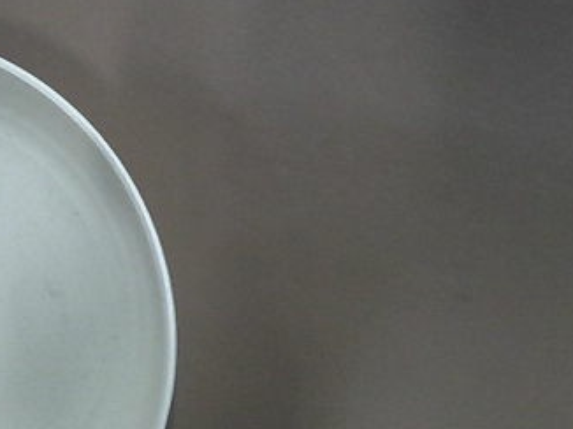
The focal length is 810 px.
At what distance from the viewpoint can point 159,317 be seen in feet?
0.924

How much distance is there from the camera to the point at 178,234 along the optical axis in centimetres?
29.4

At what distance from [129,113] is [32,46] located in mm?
44

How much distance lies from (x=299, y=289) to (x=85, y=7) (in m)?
0.128

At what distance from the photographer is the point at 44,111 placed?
0.274 m

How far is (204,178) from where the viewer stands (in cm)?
29.1

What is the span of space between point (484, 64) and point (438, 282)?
0.254 feet

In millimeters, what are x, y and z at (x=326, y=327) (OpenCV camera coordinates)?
(14, 40, 294)

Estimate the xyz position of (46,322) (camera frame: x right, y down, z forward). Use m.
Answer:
(-0.086, 0.039, 0.292)

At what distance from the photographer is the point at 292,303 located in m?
0.294

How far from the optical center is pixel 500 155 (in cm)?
28.5

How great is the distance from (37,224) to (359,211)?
0.115 metres

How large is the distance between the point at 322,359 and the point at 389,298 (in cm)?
3.2

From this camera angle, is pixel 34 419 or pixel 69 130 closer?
pixel 69 130

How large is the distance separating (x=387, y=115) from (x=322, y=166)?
0.029m

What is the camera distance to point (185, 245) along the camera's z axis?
294mm

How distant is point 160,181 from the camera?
0.958 feet

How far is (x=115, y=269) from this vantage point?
0.286 meters

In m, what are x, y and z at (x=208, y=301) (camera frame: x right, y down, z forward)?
(-0.028, 0.031, 0.296)
